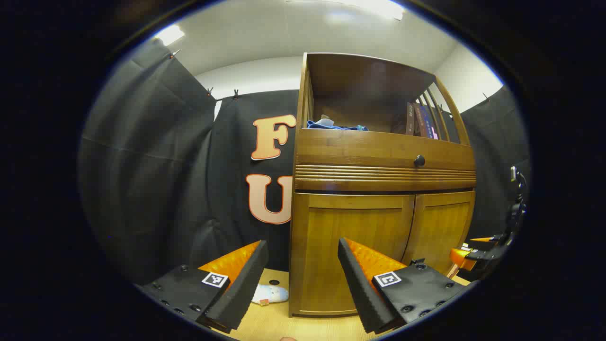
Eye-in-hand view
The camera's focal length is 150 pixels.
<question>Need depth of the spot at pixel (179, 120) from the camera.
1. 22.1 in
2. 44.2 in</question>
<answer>1</answer>
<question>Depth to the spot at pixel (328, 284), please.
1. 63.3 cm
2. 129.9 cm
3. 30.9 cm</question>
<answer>3</answer>
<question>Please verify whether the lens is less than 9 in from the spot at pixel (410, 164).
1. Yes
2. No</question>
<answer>2</answer>
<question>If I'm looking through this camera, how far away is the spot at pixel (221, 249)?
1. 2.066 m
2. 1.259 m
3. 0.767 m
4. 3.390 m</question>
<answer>3</answer>
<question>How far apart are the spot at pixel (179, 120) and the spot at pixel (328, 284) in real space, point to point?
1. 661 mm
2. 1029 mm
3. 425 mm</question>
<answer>2</answer>
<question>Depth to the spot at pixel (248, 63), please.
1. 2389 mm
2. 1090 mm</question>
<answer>2</answer>
